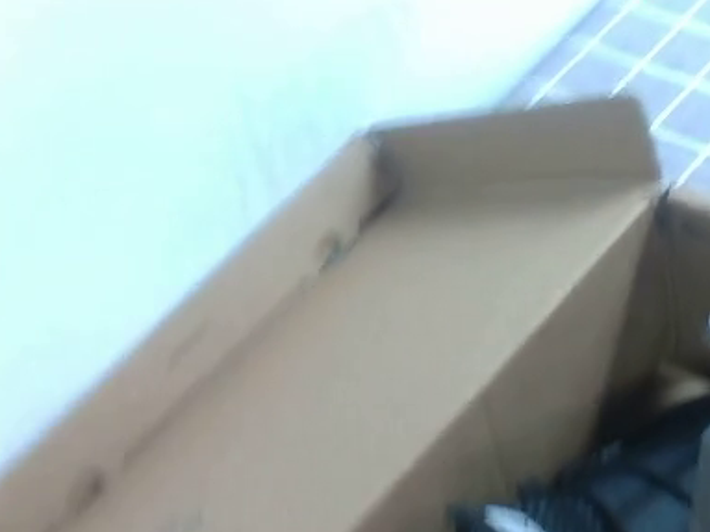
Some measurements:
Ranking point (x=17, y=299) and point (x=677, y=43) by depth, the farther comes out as point (x=677, y=43).
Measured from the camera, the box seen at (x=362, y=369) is 51.5 centimeters away.
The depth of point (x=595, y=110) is 51.7 centimeters.
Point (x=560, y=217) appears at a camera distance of 52.5 centimeters.
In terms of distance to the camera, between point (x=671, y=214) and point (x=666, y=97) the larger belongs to point (x=666, y=97).
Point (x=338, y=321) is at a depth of 57.4 centimeters.
